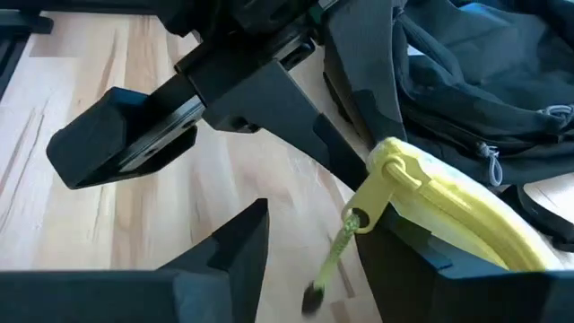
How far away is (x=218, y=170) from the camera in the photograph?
0.245m

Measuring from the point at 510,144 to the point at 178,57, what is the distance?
14.08 inches

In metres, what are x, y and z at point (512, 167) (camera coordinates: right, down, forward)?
(0.202, 0.005, 0.258)

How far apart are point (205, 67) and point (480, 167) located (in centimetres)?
25.1

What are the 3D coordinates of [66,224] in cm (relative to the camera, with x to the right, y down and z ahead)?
(-15.0, 4.3, 19.6)

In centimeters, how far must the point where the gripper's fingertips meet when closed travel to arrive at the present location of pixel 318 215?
12.8

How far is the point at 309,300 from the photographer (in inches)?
7.56

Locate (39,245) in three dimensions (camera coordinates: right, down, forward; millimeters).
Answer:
(-159, 53, 185)

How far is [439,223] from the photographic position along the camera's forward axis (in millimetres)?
72

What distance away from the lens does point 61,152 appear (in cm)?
8.8

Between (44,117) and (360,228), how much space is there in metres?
0.291

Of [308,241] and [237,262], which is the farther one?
[308,241]

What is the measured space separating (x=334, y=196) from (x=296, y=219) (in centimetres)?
4.1

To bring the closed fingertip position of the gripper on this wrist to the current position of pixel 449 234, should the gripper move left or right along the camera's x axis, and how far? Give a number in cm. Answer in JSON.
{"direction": "right", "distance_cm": 3.0}

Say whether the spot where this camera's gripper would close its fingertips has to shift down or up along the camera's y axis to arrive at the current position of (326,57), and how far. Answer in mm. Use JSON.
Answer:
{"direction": "up", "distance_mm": 51}

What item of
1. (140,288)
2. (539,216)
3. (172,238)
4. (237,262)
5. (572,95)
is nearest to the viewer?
(140,288)

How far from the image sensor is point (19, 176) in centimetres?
21.2

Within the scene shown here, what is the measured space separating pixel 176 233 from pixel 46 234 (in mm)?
82

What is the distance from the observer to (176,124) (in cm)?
10.3

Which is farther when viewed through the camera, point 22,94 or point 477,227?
point 22,94

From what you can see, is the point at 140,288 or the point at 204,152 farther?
the point at 204,152

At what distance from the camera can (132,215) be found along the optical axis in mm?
208

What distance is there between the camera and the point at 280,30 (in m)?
0.094

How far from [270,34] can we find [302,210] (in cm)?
16.3

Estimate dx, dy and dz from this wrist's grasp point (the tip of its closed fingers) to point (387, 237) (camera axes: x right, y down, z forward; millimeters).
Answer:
(17, 2, -31)

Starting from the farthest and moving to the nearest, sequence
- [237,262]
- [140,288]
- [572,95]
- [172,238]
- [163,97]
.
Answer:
[572,95], [172,238], [163,97], [237,262], [140,288]

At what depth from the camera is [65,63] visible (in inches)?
11.68
